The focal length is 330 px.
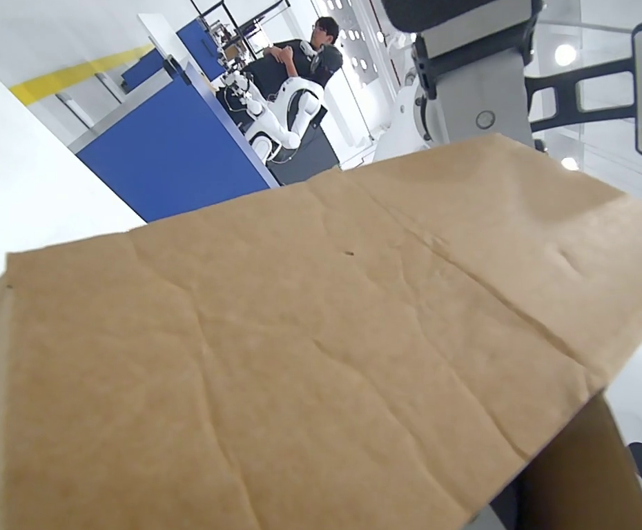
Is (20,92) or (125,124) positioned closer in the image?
(125,124)

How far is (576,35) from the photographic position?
5.696 m

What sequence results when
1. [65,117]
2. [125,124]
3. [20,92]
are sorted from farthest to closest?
[65,117], [20,92], [125,124]

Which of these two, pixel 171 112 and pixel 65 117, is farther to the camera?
pixel 65 117

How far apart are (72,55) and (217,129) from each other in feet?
6.643

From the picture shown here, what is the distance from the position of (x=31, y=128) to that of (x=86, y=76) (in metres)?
2.370

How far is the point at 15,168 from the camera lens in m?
0.361

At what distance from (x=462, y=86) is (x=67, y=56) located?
282.8cm

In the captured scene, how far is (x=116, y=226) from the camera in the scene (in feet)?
1.545

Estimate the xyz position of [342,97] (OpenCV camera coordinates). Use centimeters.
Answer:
(41.1, -315.7, 620.4)

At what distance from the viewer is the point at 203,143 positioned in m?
0.969

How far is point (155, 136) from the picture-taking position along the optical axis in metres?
0.932

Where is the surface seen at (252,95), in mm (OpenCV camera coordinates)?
(-419, -1034, 2017)

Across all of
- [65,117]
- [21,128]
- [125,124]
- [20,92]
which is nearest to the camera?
[21,128]

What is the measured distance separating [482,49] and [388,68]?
7.849 m

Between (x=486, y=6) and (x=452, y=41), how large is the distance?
0.016 m

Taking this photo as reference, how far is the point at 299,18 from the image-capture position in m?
6.305

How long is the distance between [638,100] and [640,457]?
32.0cm

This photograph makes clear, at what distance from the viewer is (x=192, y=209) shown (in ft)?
3.554

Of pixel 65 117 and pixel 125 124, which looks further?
pixel 65 117

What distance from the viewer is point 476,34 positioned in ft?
0.399

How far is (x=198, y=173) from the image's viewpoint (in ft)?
3.344

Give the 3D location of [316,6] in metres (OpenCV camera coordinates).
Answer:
(-0.093, -5.028, 6.296)
